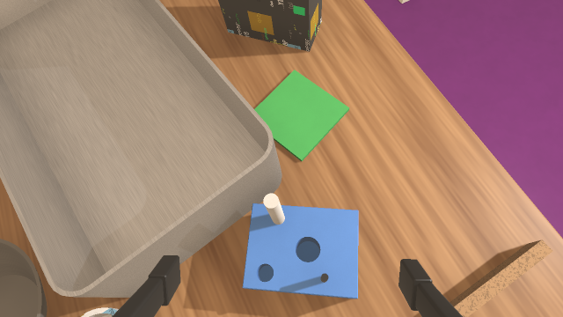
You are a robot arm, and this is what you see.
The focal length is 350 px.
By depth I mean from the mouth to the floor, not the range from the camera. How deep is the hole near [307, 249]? 2 centimeters
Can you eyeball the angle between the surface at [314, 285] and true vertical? 90 deg
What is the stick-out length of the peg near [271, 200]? 5 centimeters
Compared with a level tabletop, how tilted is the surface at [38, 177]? 90 deg
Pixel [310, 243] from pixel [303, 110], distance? 13 centimeters
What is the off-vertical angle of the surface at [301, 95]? 90 deg
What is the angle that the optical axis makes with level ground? 68 deg
